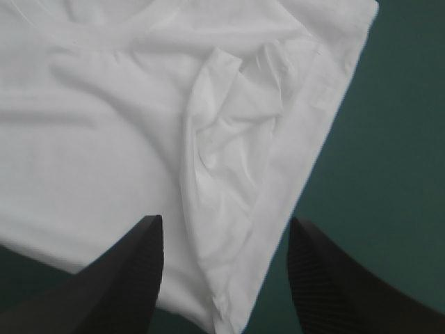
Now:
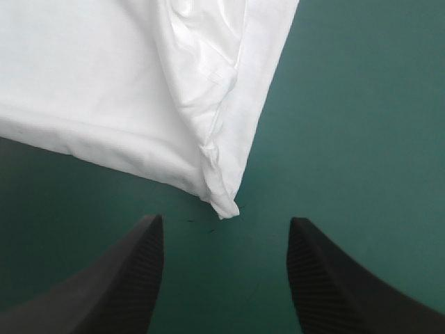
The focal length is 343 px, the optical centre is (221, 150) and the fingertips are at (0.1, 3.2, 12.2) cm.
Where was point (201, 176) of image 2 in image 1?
[211, 319]
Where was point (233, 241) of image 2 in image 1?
out of view
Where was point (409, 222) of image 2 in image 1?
out of view
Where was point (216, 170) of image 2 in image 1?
[225, 321]
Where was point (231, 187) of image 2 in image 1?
[239, 324]
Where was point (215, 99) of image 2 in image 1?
[230, 254]
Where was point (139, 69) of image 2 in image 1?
[164, 205]
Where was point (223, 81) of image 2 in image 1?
[240, 235]
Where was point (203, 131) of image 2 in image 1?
[216, 286]
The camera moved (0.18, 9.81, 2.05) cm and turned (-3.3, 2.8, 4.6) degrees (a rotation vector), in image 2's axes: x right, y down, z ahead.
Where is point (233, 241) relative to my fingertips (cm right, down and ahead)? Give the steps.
In image 1: out of view, so can't triangulate
Estimated depth ~ 28.7 cm
Right of the camera = (x - centre x) * depth / focal length = (233 - 221) * 28.7 / 343 = 1.0 cm
Down from the camera = (y - centre y) * depth / focal length = (241 - 150) * 28.7 / 343 = 7.6 cm
Offset = (right, down, depth) - fingertips = (1.0, 7.6, 28.7) - (0.1, 3.2, 12.2) = (0.9, 4.4, 16.5) cm
Would the fingertips close on that exact spot? no
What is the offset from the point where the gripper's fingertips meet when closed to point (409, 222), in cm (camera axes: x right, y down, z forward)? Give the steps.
In image 1: out of view, so can't triangulate
Estimated depth ~ 29.0 cm
Right of the camera ~ 15.7 cm
Down from the camera ~ 6.0 cm
Offset = (right, down, depth) - fingertips = (15.7, 6.0, 29.0) - (0.1, 3.2, 12.2) = (15.6, 2.8, 16.8) cm
Would the fingertips close on that exact spot? no
